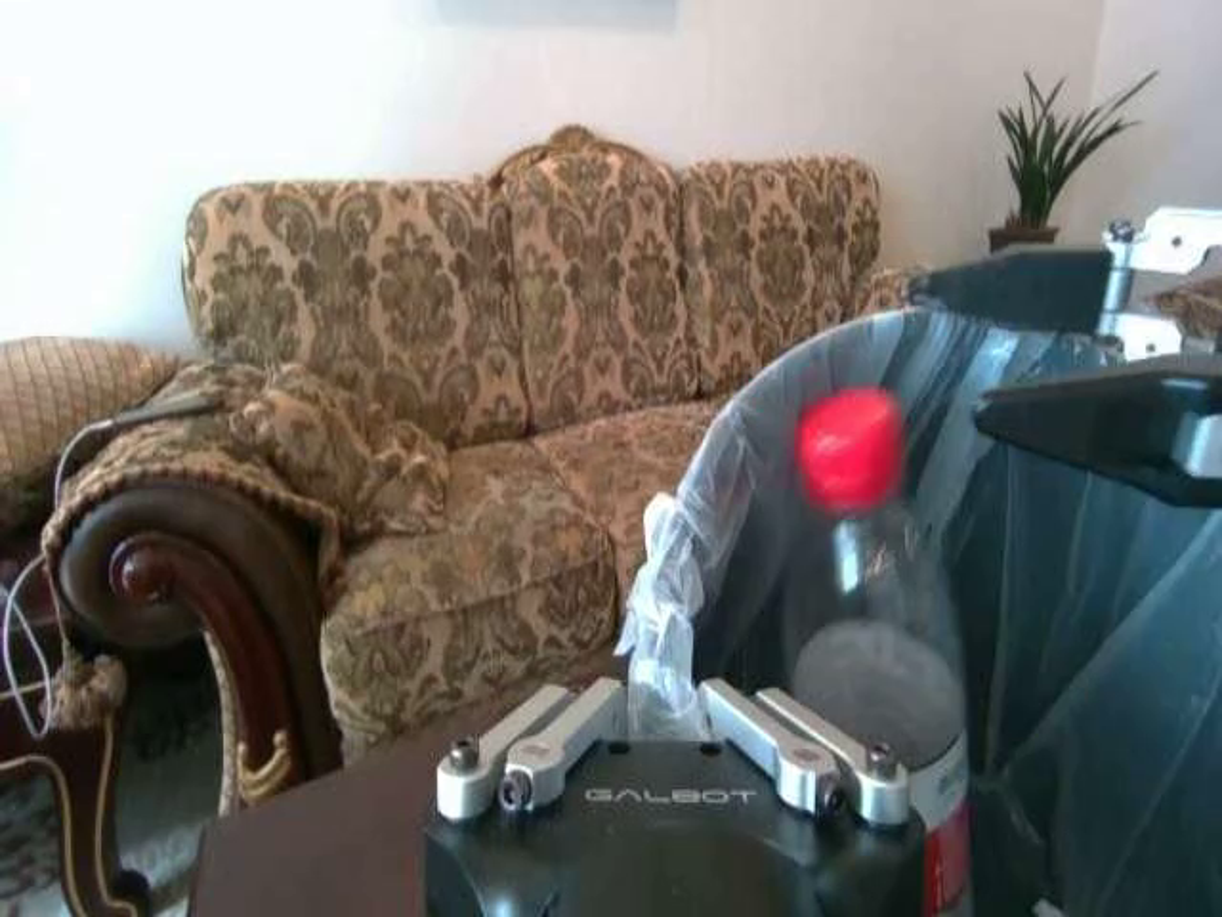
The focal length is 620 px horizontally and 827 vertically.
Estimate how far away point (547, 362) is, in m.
1.702
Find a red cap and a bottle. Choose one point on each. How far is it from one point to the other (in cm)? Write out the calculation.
Red cap: pixel (850, 434), depth: about 25.1 cm
Bottle: pixel (881, 673), depth: about 25.2 cm
Gap across the image: about 7.4 cm
Depth gap = 25.2 - 25.1 = 0.1 cm
Total distance = sqrt(gap across the image^2 + depth gap^2) = sqrt(7.4^2 + 0.1^2) = 7.4 cm
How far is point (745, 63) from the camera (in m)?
2.132
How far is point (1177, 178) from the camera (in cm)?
266.1
